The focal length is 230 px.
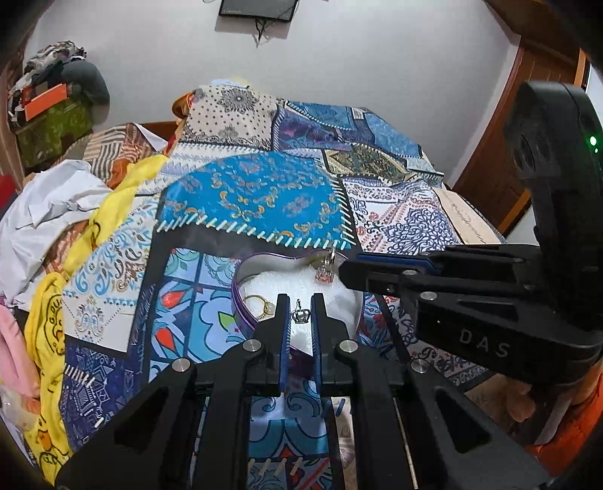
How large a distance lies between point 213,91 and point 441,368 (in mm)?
671

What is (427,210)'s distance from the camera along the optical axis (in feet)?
0.900

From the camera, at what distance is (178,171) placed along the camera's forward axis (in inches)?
15.83

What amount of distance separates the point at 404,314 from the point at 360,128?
2.364 feet

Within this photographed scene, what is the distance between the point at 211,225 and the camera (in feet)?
0.692

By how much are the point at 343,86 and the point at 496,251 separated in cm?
153.9

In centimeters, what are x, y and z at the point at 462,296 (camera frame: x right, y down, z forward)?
(6.0, 2.0, 7.0)

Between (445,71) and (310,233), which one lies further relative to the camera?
(445,71)

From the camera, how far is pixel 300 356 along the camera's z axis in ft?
0.447

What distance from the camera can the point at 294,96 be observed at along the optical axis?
49.36 inches

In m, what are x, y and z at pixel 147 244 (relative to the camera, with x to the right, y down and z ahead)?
(-0.156, 0.001, 0.197)

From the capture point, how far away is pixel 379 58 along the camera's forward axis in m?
1.089

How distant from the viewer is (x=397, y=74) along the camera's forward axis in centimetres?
118.3

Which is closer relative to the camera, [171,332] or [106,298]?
[171,332]

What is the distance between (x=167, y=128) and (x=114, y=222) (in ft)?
2.126

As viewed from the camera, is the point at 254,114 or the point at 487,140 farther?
the point at 487,140

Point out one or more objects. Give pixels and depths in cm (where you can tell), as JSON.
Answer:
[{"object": "quilted bed", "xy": [248, 196], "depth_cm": 26.2}, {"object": "heart tin", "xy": [238, 297], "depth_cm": 15.0}, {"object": "gold ring", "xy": [260, 303]}, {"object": "crown charm", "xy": [301, 316]}]

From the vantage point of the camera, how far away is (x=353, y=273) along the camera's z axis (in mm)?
139
